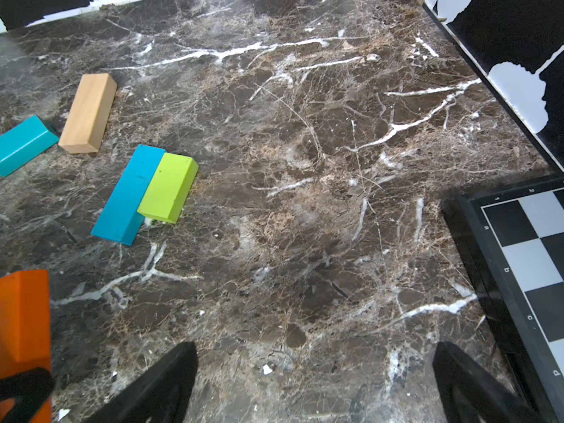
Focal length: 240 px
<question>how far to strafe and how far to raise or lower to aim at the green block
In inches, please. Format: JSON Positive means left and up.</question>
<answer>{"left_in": 5.4, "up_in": 0.4}</answer>
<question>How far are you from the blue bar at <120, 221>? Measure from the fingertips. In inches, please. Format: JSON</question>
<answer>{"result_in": 8.3}</answer>
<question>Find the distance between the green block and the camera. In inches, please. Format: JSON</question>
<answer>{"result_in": 8.7}</answer>
